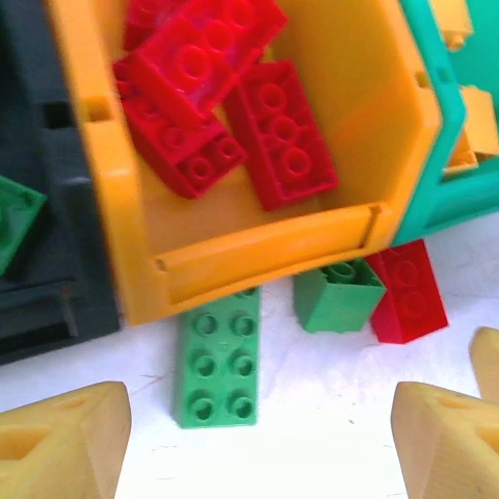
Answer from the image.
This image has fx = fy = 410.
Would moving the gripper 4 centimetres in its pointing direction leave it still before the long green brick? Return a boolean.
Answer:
true
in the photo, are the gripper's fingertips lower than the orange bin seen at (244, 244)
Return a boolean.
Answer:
True.
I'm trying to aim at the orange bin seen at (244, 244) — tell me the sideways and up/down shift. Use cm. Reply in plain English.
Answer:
0.5 centimetres to the left and 1.0 centimetres up.
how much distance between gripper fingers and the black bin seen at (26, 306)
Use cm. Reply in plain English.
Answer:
Roughly 7.6 centimetres.
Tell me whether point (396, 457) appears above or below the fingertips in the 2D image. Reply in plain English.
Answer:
Point (396, 457) appears below the fingertips in the 2D image.
